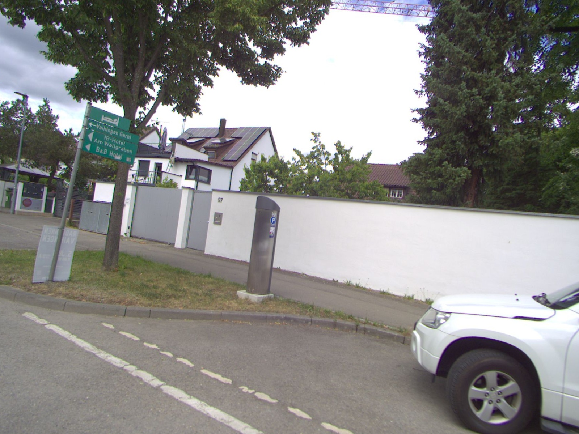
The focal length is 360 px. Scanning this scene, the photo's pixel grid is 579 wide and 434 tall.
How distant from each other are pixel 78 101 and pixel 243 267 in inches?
222

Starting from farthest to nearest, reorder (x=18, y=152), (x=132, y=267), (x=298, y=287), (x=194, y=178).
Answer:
(x=194, y=178), (x=18, y=152), (x=298, y=287), (x=132, y=267)

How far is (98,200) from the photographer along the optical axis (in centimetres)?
1634

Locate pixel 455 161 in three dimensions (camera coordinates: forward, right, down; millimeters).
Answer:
(9387, 4388, -1402)

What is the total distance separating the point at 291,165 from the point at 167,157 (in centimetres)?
1118

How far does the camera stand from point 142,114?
710 cm

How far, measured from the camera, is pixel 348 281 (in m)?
9.75

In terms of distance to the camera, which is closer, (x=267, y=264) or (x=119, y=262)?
(x=267, y=264)

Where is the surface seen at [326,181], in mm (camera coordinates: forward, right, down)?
(20098, 2091, -1931)

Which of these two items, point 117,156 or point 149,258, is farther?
point 149,258

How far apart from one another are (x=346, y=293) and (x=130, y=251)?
6.82 m

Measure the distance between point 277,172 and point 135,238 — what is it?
10.1 metres

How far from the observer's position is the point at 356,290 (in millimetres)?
9032

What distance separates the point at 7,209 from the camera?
1967 centimetres

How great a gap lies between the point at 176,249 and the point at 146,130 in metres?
6.83

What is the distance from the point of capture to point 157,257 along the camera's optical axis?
33.8 feet

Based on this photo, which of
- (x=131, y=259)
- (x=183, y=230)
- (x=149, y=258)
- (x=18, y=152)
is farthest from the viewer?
(x=18, y=152)

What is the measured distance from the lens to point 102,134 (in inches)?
235

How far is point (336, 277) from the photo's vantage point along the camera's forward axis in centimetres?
995

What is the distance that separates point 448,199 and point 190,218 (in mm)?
8919

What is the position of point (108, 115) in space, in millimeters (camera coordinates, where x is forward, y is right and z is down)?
(6006, -3003, -1612)

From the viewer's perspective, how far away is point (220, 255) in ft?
40.1

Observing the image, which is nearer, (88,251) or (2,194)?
(88,251)
